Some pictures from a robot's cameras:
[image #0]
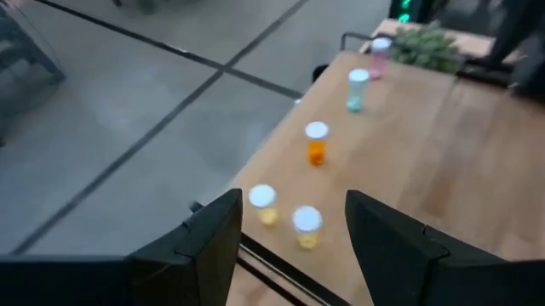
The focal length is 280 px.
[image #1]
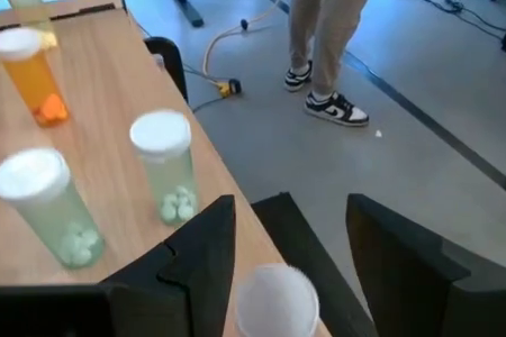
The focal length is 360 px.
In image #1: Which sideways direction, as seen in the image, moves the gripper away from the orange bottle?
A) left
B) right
B)
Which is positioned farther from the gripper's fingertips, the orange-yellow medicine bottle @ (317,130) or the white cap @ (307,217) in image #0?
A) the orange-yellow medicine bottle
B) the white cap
A)
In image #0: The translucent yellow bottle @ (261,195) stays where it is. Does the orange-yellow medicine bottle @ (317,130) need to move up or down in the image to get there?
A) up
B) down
B)
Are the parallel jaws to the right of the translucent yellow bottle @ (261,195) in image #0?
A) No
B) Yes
B)
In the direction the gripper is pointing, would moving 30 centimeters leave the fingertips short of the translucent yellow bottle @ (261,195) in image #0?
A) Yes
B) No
B)
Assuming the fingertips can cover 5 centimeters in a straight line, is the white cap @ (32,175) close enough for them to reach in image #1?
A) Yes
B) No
B)
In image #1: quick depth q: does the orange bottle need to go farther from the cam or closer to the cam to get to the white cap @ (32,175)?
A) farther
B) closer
B)
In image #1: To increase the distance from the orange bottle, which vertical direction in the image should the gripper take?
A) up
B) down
B)
